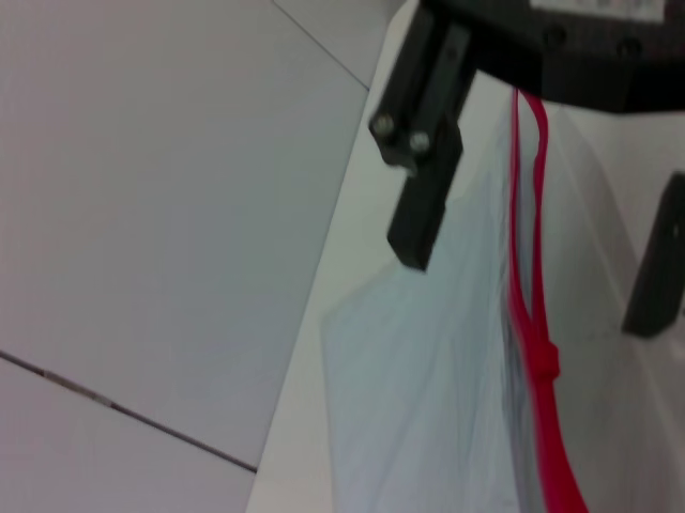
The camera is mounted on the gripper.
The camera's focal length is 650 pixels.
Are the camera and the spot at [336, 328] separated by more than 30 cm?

Yes

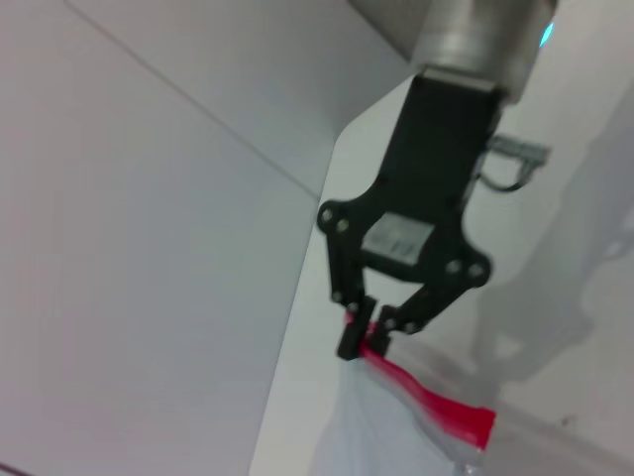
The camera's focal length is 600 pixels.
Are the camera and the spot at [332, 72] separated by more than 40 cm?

Yes

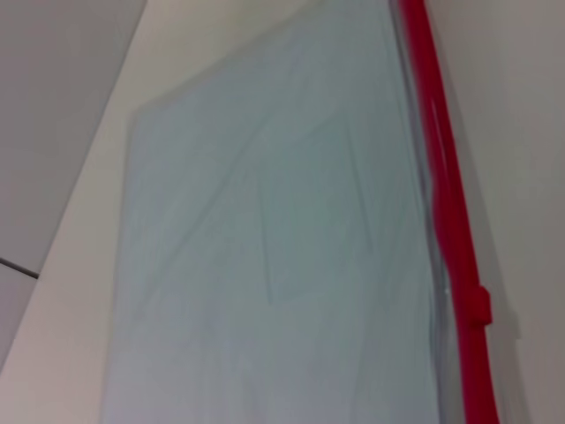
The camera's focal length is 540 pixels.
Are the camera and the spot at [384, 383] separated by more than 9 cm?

Yes

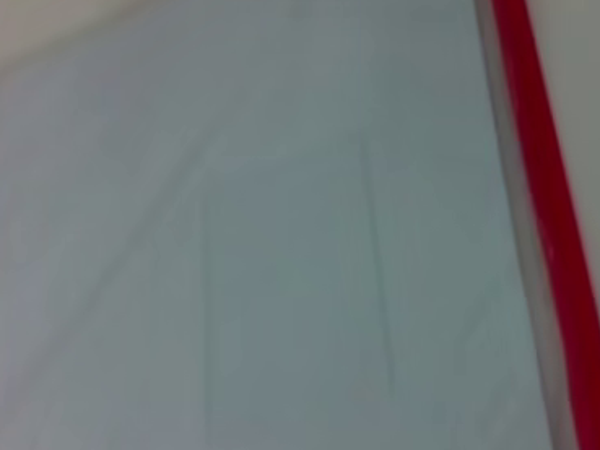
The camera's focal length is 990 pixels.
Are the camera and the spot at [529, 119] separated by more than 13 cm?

Yes

